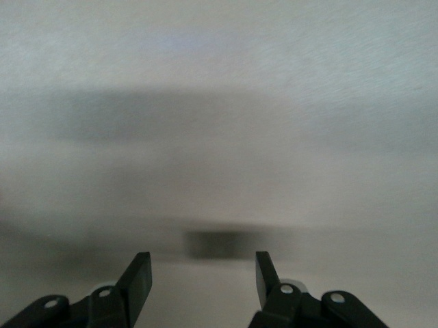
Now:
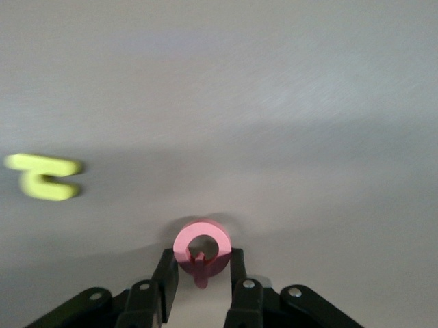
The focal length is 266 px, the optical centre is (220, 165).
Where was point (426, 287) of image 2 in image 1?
[283, 245]
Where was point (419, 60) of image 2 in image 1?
out of view
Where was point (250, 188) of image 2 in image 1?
[94, 105]
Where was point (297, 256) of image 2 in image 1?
[143, 185]
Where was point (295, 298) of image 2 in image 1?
on the gripper
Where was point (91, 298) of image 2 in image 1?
on the gripper
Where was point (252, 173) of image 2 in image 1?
[96, 89]
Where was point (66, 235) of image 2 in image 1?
out of view
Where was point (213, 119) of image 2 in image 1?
[55, 23]
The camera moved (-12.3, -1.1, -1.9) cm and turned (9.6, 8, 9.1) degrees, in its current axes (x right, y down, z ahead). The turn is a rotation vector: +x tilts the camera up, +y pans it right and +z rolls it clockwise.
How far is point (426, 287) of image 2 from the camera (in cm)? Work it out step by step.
In image 1: (283, 245)
Lens distortion: small
With the camera's turn undone = (283, 245) rotated by (-9.6, -8, -9.1) degrees = (263, 285)
Disparity in x = 263 − 426 = -163 px
Pixels from centre = 263 − 220 = 43 px
Depth = (focal length × move right − pixels from centre × move ahead) / disparity = (266 × (-12.3) − 43 × (-1.9)) / (-163) = (-3271.8 − (-81.7)) / (-163) = -3190.1 / (-163) = 19.6 cm
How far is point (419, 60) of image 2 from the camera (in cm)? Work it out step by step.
In image 1: out of view, so can't triangulate
Depth by eye ≈ 17.7 cm
